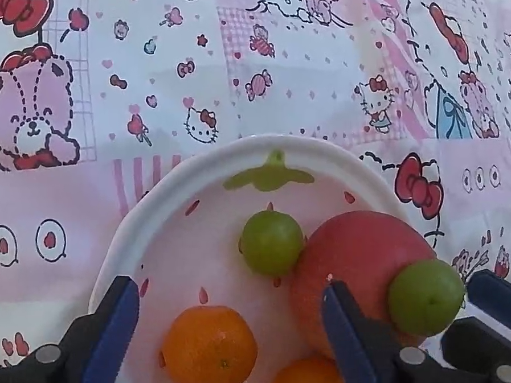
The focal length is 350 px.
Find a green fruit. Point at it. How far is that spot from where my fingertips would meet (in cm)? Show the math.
Where the fingertips would meet: pixel (228, 287), depth ≈ 13.1 cm
Green fruit: pixel (272, 240), depth ≈ 16.5 cm
Ahead = object depth − fingertip depth = 16.5 − 13.1 = 3.4 cm
Right of the fingertips ≈ 2.1 cm
Down from the fingertips ≈ -1.4 cm
Straight-line distance = √(ahead² + right² + down²) = √(3.4² + 2.1² + (-1.4)²) = 4.2 cm
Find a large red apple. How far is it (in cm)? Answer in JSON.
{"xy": [358, 248], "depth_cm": 14.6}
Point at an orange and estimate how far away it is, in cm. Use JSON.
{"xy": [209, 351], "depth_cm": 13.8}
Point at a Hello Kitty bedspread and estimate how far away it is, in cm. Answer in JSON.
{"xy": [9, 24], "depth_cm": 13.6}
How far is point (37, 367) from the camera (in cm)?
6.7
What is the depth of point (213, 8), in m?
0.175
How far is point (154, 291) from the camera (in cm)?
16.1
